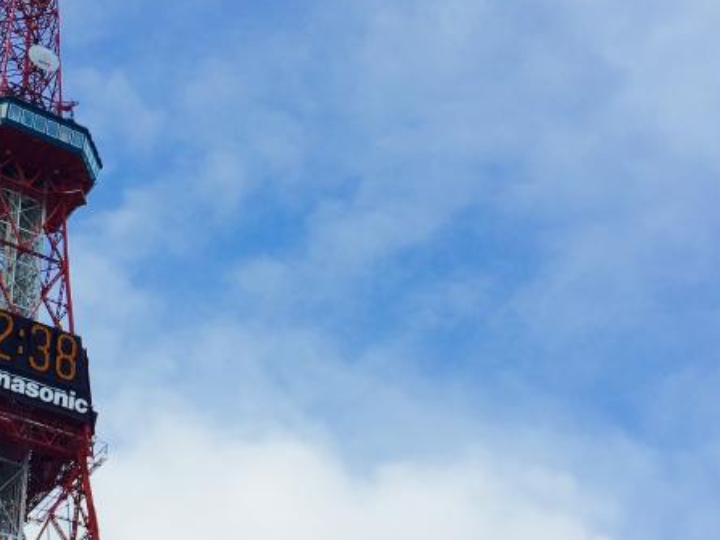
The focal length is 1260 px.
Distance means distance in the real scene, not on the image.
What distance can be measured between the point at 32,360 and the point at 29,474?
6245mm

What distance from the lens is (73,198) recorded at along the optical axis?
78297 mm

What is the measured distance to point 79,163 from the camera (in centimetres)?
7786

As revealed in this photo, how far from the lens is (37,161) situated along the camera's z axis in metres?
77.5

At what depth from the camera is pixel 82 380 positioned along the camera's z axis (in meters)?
67.8

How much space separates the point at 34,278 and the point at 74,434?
12.6m

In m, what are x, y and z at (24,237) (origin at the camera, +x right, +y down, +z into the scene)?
(-20.59, -2.02, 76.17)

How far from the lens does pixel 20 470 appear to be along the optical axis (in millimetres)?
66201

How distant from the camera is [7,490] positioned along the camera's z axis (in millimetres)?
65765

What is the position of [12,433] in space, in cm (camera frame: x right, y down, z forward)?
(-1792, 844, 6373)

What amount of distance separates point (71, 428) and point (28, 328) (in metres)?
6.13

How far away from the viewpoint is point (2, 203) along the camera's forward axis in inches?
3014

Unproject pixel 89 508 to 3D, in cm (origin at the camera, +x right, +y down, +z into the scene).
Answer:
(-1424, 1260, 6541)

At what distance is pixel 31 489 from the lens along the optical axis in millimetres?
67472

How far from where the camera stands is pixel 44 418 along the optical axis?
6523 centimetres
